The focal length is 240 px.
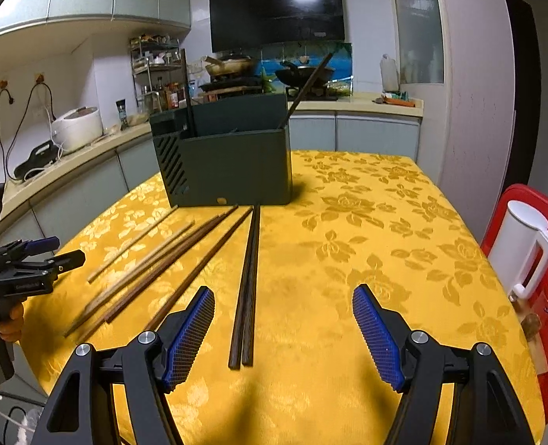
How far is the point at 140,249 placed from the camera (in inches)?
11.58

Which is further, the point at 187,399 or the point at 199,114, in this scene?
the point at 199,114

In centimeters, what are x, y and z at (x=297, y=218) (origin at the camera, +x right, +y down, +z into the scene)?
(3.2, -0.6, 32.8)

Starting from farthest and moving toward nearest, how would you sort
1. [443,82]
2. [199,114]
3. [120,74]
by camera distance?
[120,74], [443,82], [199,114]

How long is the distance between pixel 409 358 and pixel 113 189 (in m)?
1.023

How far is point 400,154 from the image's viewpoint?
0.953m

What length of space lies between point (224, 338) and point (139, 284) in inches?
4.79

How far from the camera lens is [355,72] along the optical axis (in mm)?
1252

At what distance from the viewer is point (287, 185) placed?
13.70 inches

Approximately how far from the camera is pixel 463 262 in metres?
0.214

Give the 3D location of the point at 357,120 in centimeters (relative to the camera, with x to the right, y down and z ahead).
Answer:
(35.5, -44.5, 93.2)

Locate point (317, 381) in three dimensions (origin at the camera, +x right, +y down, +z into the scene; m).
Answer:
(0.029, 0.110, 0.139)

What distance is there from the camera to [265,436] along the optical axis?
0.107m

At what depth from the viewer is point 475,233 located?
2.459ft

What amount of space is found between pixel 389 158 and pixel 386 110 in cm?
49.6

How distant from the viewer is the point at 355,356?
5.99 inches

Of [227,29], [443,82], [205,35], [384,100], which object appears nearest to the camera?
[443,82]

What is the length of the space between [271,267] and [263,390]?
131 millimetres

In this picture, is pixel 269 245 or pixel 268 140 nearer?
pixel 269 245

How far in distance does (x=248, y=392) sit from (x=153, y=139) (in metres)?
0.360

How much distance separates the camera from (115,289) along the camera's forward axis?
0.735ft

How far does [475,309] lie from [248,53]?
1.749 metres

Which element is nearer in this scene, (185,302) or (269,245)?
(185,302)
